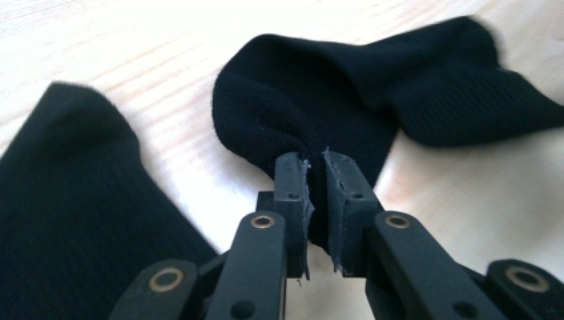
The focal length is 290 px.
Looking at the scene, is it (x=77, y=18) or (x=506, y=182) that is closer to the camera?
(x=506, y=182)

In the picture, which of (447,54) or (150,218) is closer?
(150,218)

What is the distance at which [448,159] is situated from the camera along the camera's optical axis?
0.13 metres

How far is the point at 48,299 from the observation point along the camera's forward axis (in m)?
0.09

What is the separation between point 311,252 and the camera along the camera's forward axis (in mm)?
104

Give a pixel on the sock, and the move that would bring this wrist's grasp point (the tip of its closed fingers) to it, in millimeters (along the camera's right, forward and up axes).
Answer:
(319, 94), offset (6, 7, 34)

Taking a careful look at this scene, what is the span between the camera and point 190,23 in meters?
0.16

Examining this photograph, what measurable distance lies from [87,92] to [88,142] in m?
0.02

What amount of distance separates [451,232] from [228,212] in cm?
9.5

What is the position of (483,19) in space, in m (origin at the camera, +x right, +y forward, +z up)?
(0.124, 0.174, 0.085)

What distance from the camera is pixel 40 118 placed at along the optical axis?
96mm

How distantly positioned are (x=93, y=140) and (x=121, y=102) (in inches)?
1.22

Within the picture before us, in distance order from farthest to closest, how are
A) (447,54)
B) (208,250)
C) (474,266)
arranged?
(447,54)
(474,266)
(208,250)

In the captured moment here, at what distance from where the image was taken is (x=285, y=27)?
16.1 cm

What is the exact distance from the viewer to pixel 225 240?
0.377 feet

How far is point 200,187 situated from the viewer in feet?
0.40

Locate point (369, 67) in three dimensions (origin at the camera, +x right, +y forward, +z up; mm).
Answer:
(37, 119, 38)

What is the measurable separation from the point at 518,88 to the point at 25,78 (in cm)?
22.9
